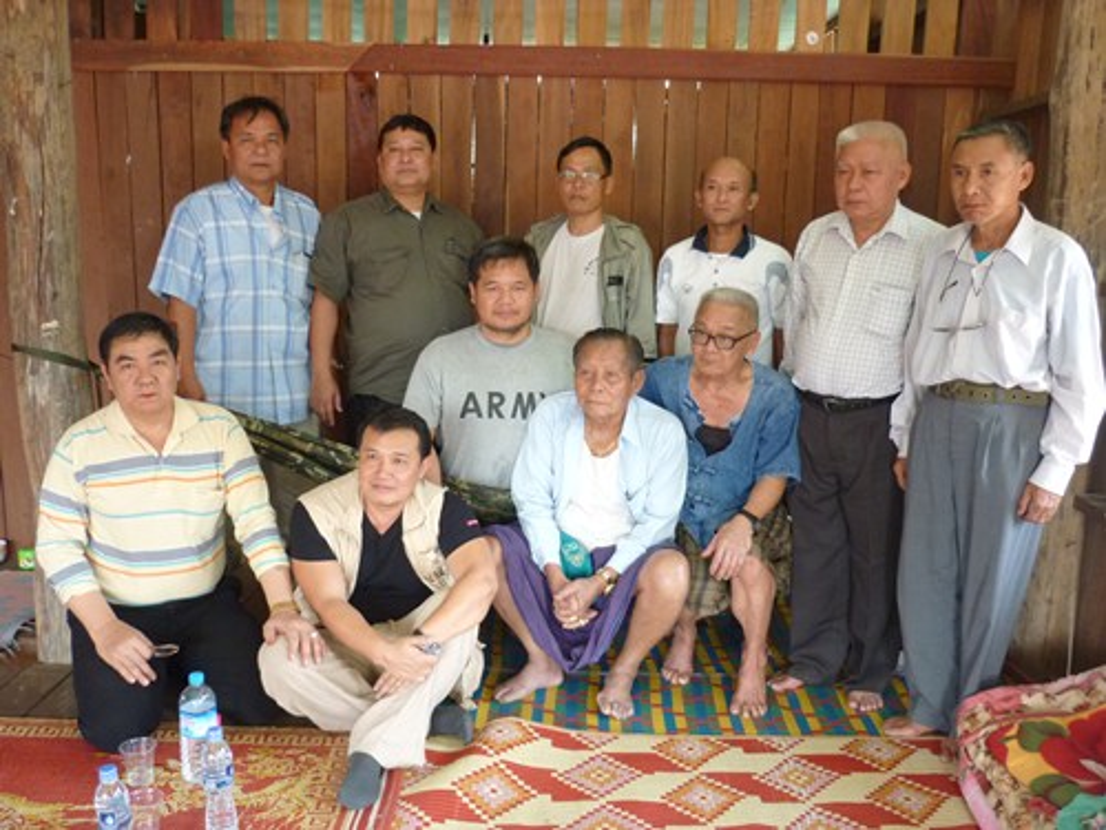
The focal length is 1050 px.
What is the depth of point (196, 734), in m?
2.479
